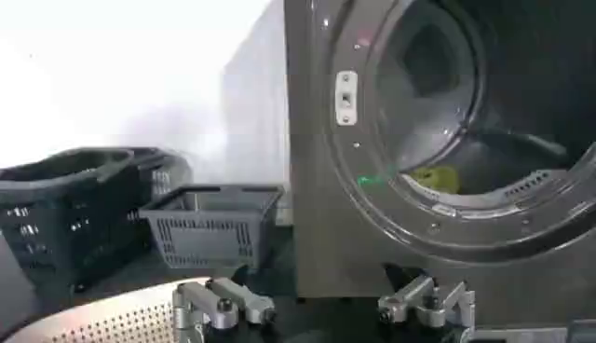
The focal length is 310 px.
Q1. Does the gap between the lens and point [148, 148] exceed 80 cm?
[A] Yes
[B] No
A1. B

